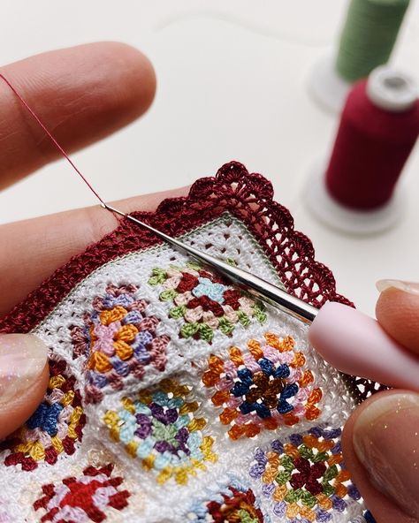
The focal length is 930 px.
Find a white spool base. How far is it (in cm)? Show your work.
Location: (347, 215)
Edge pixels: (304, 195), (397, 221)
Size in the image = √((397 − 304)² + (221 − 195)²) = 97 px
Actual size ≈ 2.3 cm
Distance = focal length × actual size ÷ size in the image = 930 × 2.3 ÷ 97 = 22.1 cm
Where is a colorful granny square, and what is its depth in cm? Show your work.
Location: (262, 386)
Edge pixels: (206, 386), (318, 388)
Size in the image = √((318 − 206)² + (388 − 386)²) = 112 px
Actual size ≈ 1.8 cm
Distance = focal length × actual size ÷ size in the image = 930 × 1.8 ÷ 112 = 14.9 cm
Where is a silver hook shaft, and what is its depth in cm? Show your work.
Location: (236, 276)
Edge pixels: (103, 203), (314, 318)
Size in the image = √((314 − 103)² + (318 − 203)²) = 240 px
Actual size ≈ 3.9 cm
Distance = focal length × actual size ÷ size in the image = 930 × 3.9 ÷ 240 = 15.1 cm
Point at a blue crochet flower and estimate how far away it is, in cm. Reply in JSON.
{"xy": [209, 290], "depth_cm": 15.1}
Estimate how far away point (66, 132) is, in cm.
18.1
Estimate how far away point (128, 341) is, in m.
0.144
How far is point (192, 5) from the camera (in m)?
0.265
